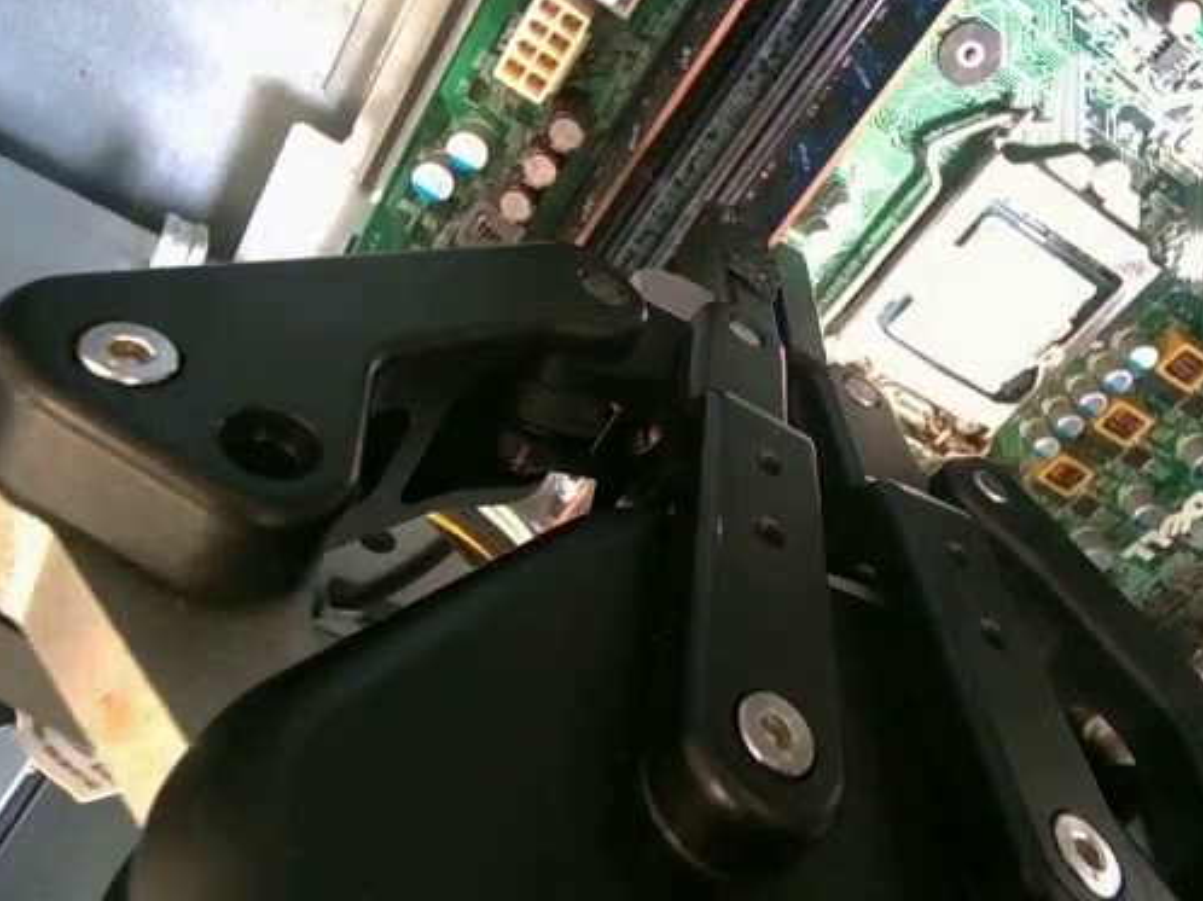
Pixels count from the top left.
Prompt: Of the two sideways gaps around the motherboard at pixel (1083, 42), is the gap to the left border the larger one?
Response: Yes

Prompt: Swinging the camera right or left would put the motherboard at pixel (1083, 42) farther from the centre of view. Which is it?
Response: Left

